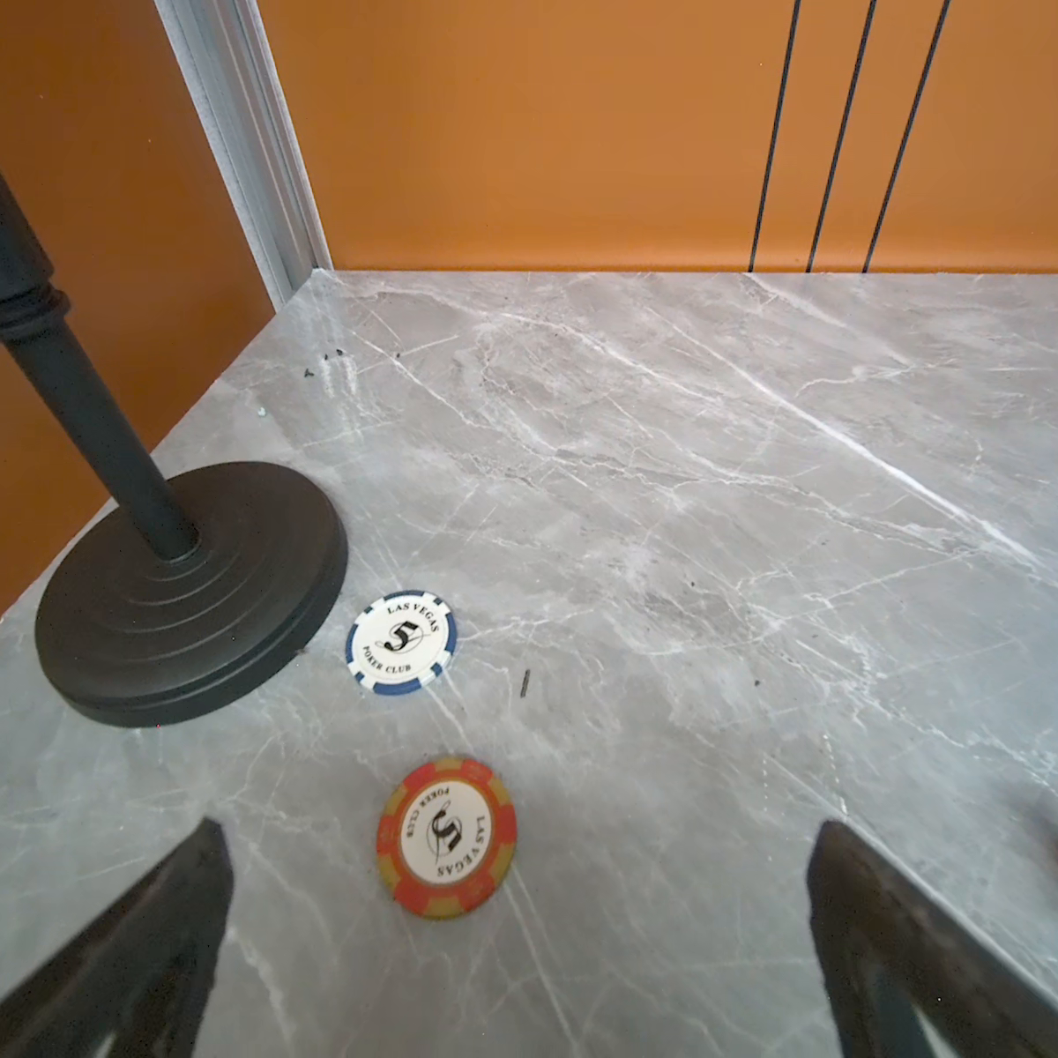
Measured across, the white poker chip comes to 4.0 centimeters.
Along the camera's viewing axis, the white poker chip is 21.3 centimeters out.
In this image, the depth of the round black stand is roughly 21.7 centimeters.
